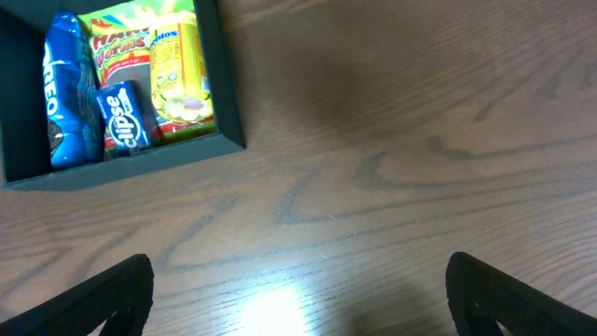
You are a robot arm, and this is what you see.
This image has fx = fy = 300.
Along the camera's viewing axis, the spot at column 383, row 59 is 32.4 centimeters out.
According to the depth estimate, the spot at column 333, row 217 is 31.0 centimeters from the camera.
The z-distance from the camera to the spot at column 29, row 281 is 32.8 centimeters.
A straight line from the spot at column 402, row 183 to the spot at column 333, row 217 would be 7.8 centimeters long.
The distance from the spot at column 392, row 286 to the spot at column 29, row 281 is 38.8 centimeters.
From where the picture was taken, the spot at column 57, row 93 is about 30.0 centimeters away.
